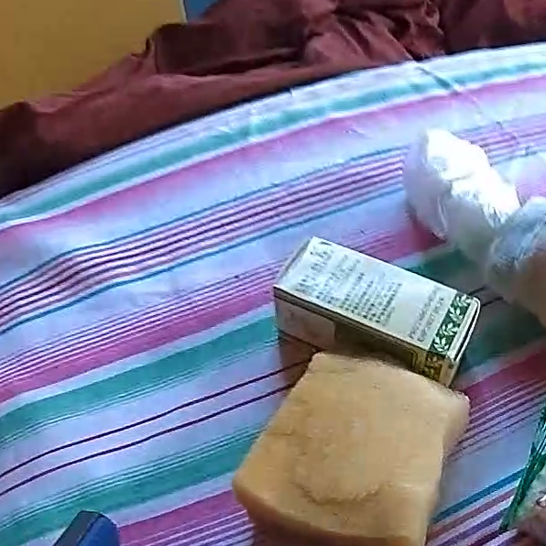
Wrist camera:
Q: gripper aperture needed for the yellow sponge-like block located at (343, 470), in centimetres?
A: I'd estimate 5.5 centimetres.
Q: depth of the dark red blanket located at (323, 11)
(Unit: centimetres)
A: The camera is 42.6 centimetres from the dark red blanket located at (323, 11).
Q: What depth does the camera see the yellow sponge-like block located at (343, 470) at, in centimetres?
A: 16.4 centimetres or so.
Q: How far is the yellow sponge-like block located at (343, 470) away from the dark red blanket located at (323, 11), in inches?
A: roughly 16.8 inches
